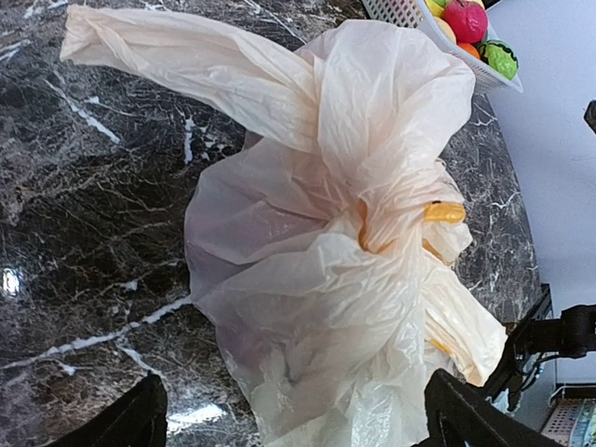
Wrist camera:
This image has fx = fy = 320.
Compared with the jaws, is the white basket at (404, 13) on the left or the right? right
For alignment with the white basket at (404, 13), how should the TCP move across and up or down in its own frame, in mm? right: 142, up: 200
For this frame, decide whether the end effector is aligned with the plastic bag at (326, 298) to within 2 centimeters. no
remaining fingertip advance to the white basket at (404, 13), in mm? 349
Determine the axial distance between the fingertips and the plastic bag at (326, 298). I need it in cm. 0.9
